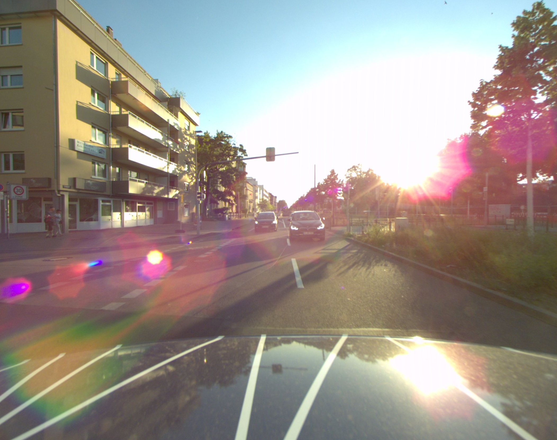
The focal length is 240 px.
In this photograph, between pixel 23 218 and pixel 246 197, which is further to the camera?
pixel 246 197

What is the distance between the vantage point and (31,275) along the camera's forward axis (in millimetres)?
6187

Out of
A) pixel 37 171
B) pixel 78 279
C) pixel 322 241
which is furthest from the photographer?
pixel 37 171

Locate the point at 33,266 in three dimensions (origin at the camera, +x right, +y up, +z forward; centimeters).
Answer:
(-790, -150, 730)

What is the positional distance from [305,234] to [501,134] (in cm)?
792

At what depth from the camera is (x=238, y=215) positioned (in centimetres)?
5327

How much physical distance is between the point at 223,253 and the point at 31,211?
1591 cm

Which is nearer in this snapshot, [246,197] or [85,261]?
[85,261]

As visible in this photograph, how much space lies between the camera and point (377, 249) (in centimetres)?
958

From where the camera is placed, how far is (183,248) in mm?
11455

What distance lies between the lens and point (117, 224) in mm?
20192

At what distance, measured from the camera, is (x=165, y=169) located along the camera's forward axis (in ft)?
81.8

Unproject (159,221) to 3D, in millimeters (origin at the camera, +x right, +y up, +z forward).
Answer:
(-13714, -122, 26630)

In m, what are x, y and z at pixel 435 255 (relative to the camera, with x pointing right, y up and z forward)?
(4.28, -0.97, 6.94)

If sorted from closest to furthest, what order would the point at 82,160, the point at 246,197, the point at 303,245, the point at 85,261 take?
1. the point at 85,261
2. the point at 303,245
3. the point at 82,160
4. the point at 246,197

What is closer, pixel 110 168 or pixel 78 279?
pixel 78 279

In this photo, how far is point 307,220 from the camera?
47.8 ft

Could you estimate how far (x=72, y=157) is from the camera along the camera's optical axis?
50.7ft

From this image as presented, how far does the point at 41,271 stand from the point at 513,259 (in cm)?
1166

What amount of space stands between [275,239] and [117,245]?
28.2 feet

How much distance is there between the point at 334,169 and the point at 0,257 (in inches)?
1011

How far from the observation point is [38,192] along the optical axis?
48.3ft

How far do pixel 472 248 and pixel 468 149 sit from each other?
71914 mm
